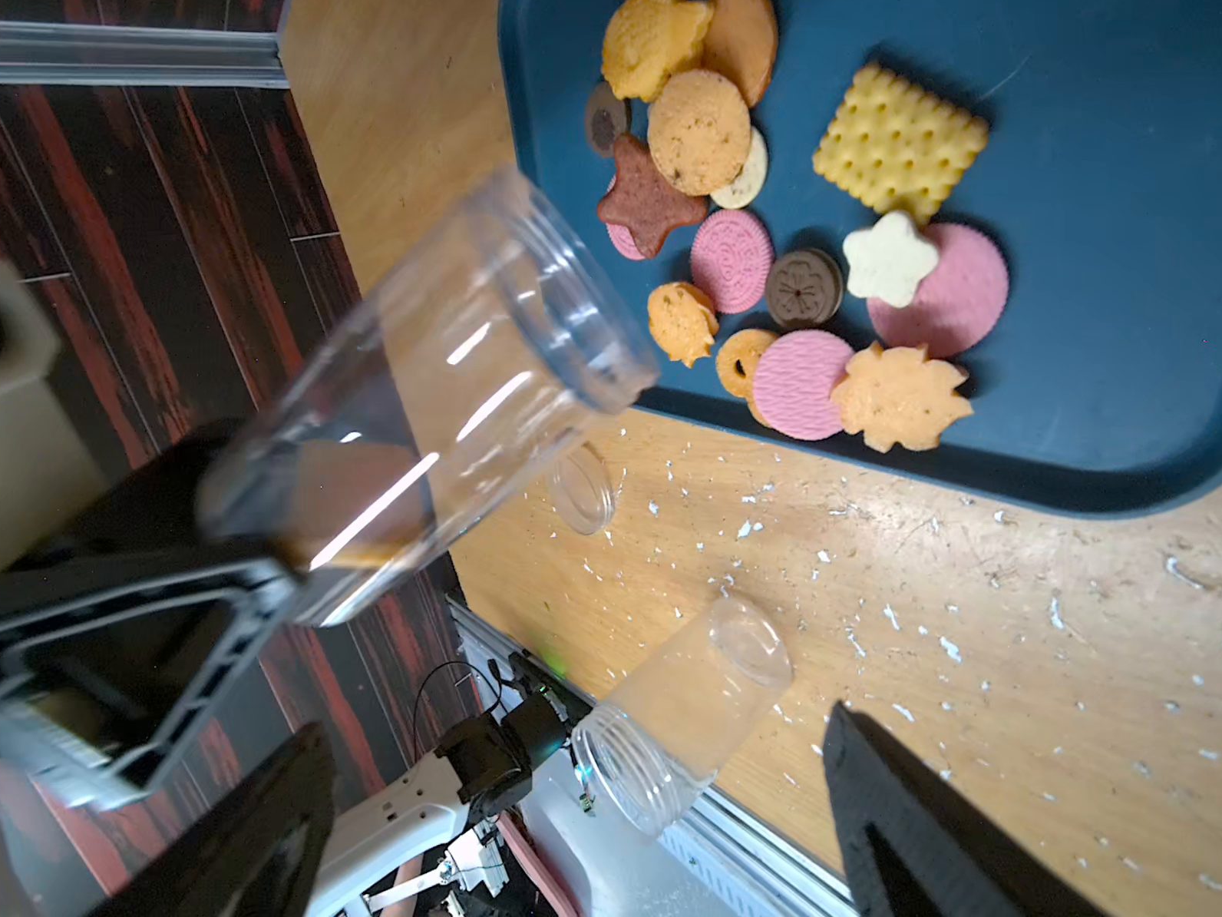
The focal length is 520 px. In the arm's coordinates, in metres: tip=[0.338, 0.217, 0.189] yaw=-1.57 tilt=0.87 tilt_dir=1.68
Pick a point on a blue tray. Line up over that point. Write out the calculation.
Blue tray: at (1131, 189)
Where the gripper would land: (934, 435)
Error right in the image: about 0.021 m
Error up in the image: about 0.078 m
Image right, in the arm's axes = (cos(yaw), sin(yaw)) = (cos(-1.57), sin(-1.57)) = (0.001, -1.000)
Image up, in the arm's axes = (-sin(yaw), cos(yaw)) = (1.000, 0.001)
Move = error right * image right + error up * image up = 0.021 * (0.001, -1.000) + 0.078 * (1.000, 0.001) = (0.078, -0.021) m
New position = tip + move = (0.338, 0.217) + (0.078, -0.021) = (0.416, 0.196) m
Length of the move = sqrt(0.078^2 + (-0.021)^2) = 0.081 m
Already lined up (within 0.02 m)? 0.081 >= 0.02, so no
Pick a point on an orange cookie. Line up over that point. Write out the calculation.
Orange cookie: at (696, 115)
Where the gripper would land: (934, 435)
Error right in the image: about -0.116 m
Error up in the image: about 0.093 m
Image right, in the arm's axes = (cos(yaw), sin(yaw)) = (cos(-1.57), sin(-1.57)) = (0.001, -1.000)
Image up, in the arm's axes = (-sin(yaw), cos(yaw)) = (1.000, 0.001)
Move = error right * image right + error up * image up = -0.116 * (0.001, -1.000) + 0.093 * (1.000, 0.001) = (0.093, 0.116) m
New position = tip + move = (0.338, 0.217) + (0.093, 0.116) = (0.431, 0.333) m
Length of the move = sqrt(0.093^2 + 0.116^2) = 0.149 m
Already lined up (within 0.02 m)? 0.149 >= 0.02, so no
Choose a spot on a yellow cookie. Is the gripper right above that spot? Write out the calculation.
Yellow cookie: at (645, 61)
Where the gripper would land: (934, 435)
Error right in the image: about -0.146 m
Error up in the image: about 0.112 m
Image right, in the arm's axes = (cos(yaw), sin(yaw)) = (cos(-1.57), sin(-1.57)) = (0.001, -1.000)
Image up, in the arm's axes = (-sin(yaw), cos(yaw)) = (1.000, 0.001)
Move = error right * image right + error up * image up = -0.146 * (0.001, -1.000) + 0.112 * (1.000, 0.001) = (0.112, 0.146) m
New position = tip + move = (0.338, 0.217) + (0.112, 0.146) = (0.450, 0.363) m
Length of the move = sqrt(0.112^2 + 0.146^2) = 0.184 m
Lined up (within 0.02 m)? 0.184 >= 0.02, so no
